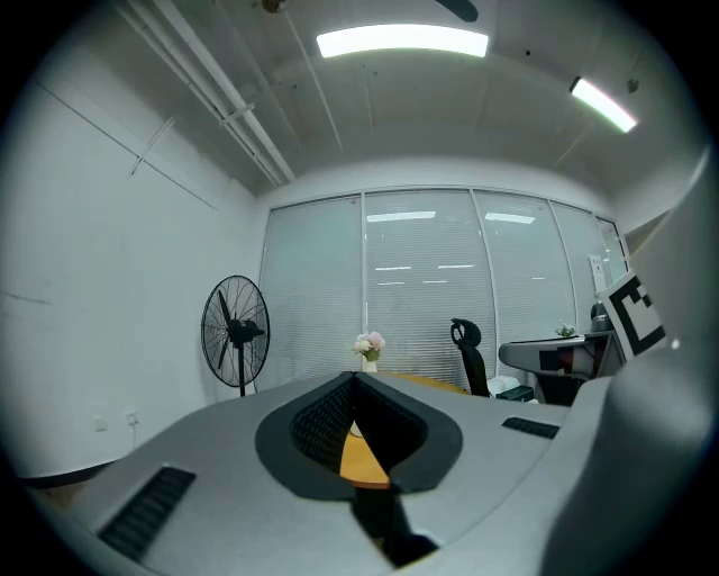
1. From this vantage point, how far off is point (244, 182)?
1.67 meters.
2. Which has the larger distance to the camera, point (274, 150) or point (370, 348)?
Point (274, 150).
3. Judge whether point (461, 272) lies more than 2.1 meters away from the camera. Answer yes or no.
No.
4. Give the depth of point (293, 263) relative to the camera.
1.63 meters.
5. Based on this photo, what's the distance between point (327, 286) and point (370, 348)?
0.90 meters.
